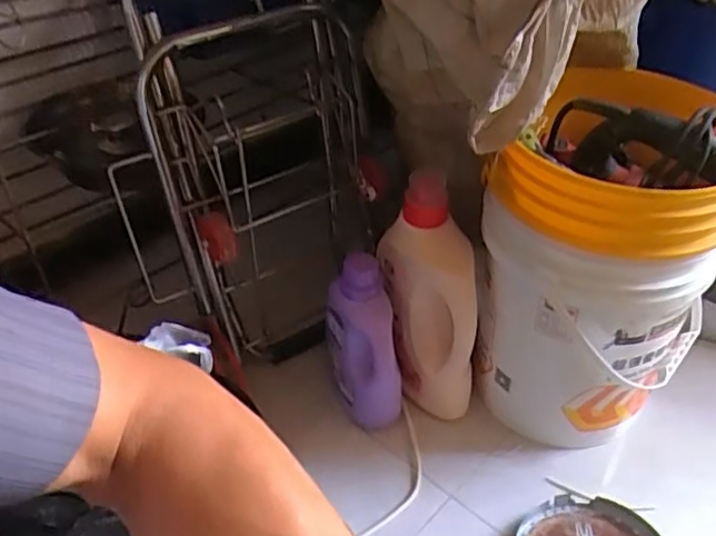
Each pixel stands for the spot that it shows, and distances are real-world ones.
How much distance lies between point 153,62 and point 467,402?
0.637 m

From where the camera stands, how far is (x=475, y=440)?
1.025 meters

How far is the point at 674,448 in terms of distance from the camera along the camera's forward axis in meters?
0.997

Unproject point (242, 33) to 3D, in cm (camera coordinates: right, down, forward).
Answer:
(-14.6, -29.8, 87.4)

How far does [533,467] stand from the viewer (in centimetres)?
96.3

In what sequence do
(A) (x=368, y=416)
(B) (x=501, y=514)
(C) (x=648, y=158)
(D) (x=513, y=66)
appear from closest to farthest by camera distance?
1. (D) (x=513, y=66)
2. (C) (x=648, y=158)
3. (B) (x=501, y=514)
4. (A) (x=368, y=416)

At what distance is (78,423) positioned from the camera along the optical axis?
26.9 cm

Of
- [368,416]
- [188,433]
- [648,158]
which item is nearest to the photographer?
[188,433]

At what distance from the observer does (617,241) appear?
0.725 meters

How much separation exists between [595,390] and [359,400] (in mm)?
332

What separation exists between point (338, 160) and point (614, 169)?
0.386 meters

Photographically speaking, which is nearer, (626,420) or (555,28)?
(555,28)

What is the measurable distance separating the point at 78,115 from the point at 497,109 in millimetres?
576

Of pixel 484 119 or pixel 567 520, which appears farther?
pixel 567 520

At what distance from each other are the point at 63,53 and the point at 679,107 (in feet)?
2.801

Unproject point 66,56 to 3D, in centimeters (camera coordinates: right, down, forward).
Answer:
(-40.7, -29.6, 96.6)

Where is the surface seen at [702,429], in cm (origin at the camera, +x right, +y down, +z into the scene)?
(52.7, 24.7, 102.1)

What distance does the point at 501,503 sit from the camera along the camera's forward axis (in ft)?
3.033

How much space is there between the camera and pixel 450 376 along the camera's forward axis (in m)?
1.001

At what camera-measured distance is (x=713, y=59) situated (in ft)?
3.636

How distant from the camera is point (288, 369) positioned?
110.8 cm

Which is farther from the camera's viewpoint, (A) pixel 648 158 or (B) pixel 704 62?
(B) pixel 704 62

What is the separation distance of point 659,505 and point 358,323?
0.499 m
